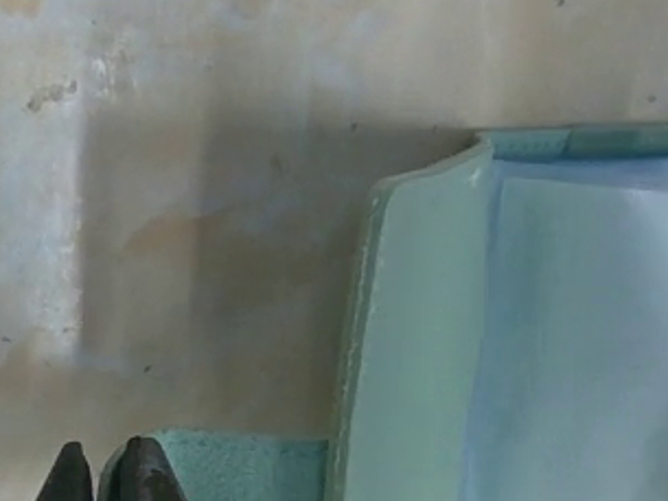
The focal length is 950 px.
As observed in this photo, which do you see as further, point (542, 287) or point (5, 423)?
point (542, 287)

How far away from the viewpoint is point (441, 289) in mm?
169

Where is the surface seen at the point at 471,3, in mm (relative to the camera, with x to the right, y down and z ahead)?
(24, -46, 192)

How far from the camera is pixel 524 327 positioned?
0.196 meters

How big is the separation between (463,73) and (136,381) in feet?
0.283

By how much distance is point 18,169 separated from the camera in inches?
5.81

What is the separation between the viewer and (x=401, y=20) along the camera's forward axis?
0.184m

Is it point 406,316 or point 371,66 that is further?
point 371,66

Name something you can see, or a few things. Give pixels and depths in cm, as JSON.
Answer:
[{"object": "short grey-green strip", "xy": [250, 488], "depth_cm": 16.7}]

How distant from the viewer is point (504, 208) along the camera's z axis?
19.5 centimetres

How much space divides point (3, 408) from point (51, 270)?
0.026 metres

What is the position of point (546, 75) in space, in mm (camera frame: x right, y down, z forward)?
(41, -34, 207)

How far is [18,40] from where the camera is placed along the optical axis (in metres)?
0.143

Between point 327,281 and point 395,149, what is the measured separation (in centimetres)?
2.8

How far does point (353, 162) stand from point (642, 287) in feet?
0.187

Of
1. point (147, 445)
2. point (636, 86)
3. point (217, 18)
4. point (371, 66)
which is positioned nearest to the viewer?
point (147, 445)

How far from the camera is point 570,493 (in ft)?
0.646

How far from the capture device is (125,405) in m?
0.168
